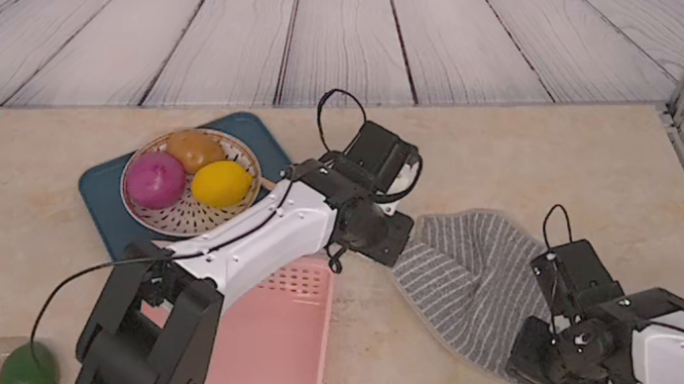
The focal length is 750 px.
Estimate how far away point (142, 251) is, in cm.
59.1
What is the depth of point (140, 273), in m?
0.581
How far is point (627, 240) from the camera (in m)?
1.067
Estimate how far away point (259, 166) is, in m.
1.112
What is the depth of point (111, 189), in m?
1.104
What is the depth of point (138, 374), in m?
0.577
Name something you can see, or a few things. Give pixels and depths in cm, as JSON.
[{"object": "purple toy fruit", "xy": [154, 179], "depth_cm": 105.7}, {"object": "brown toy fruit", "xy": [195, 148], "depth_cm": 111.5}, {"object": "green toy fruit", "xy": [28, 378], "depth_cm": 87.3}, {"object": "yellow toy lemon", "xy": [224, 183], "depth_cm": 108.0}]
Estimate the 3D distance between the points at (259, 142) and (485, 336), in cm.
45.9
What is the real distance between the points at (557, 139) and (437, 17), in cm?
28.0
